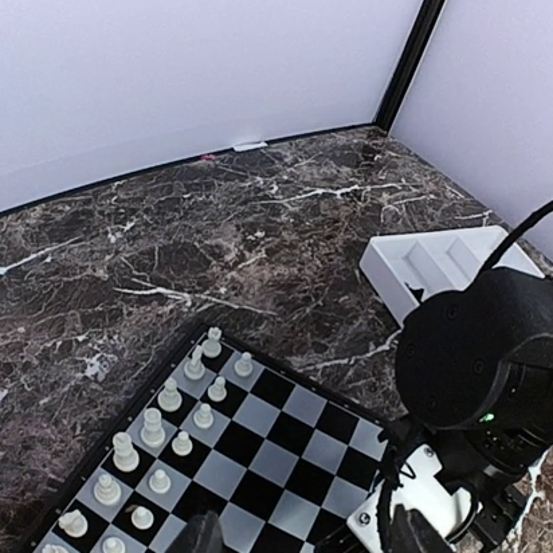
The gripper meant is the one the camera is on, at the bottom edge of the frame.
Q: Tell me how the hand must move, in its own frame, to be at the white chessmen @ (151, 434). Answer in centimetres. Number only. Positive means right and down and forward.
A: [-11, 14, 19]
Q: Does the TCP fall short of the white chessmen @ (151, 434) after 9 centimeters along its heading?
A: yes
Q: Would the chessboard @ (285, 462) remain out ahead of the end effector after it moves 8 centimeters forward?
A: yes
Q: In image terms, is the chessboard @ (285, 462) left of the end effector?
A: yes
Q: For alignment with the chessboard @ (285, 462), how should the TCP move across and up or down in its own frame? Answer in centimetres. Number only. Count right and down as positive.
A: [-1, 18]
